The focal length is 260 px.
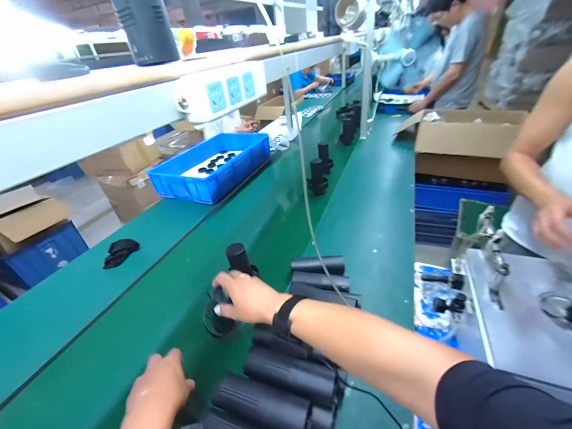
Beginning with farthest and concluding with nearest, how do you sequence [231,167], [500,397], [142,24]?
[231,167] > [142,24] > [500,397]

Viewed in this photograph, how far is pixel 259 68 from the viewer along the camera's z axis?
406mm

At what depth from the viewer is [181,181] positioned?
1.222 meters

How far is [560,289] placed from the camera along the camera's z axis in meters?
0.518

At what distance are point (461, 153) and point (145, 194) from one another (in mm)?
2359

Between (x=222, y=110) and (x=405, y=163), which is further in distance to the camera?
(x=405, y=163)

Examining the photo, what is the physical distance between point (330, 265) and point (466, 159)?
3.869 feet

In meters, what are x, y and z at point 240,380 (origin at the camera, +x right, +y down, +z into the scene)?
(-0.080, 0.293, 0.450)

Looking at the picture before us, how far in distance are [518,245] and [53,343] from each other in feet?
4.749

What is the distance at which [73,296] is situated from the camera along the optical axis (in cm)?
85.7

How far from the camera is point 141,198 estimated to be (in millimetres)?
2191

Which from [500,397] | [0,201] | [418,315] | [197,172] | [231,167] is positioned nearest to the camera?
[500,397]

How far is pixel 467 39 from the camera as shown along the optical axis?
2.007 metres

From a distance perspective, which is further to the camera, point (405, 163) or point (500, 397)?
point (405, 163)

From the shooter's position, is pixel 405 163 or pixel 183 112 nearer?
pixel 183 112

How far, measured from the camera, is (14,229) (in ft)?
5.737

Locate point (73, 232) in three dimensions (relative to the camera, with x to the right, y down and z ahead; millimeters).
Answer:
(-1805, 156, 2163)

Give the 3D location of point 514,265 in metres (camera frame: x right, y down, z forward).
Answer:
(0.554, 0.124, 0.620)

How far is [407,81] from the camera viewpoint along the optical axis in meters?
2.328

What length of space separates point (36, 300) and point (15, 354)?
0.144m

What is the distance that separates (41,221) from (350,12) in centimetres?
244.8

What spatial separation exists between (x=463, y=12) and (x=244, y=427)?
9.752 feet

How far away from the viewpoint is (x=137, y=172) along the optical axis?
2269 mm
